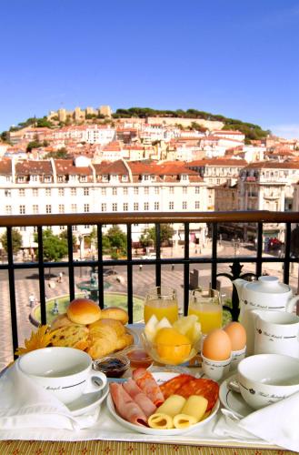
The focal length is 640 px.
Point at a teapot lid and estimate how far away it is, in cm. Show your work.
Pixel: (268, 285)
Edge pixels: (248, 284), (290, 288)
Span in the image = √((290 - 248)² + (288 - 284)²) = 42 px
True span ≈ 7.3 cm
Depth = focal length × true span / span in the image = 640 × 7.3 / 42 = 111.2 cm
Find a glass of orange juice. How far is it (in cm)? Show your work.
Pixel: (206, 308)
Edge pixels: (200, 288), (213, 328)
Span in the image = √((213 - 200)² + (328 - 288)²) = 42 px
True span ≈ 7.7 cm
Depth = focal length × true span / span in the image = 640 × 7.7 / 42 = 117.3 cm
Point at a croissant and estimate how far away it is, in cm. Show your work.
Pixel: (107, 338)
Edge pixels: (87, 349), (128, 333)
Span in the image = √((128 - 87)² + (349 - 333)²) = 44 px
True span ≈ 7.6 cm
Depth = focal length × true span / span in the image = 640 × 7.6 / 44 = 110.5 cm
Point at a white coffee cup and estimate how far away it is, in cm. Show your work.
Pixel: (63, 371)
Edge pixels: (18, 358), (105, 384)
Span in the image = √((105 - 18)² + (384 - 358)²) = 91 px
True span ≈ 14.1 cm
Depth = focal length × true span / span in the image = 640 × 14.1 / 91 = 99.2 cm
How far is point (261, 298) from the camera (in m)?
1.087
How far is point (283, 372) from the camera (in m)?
0.971
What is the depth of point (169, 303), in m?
1.194
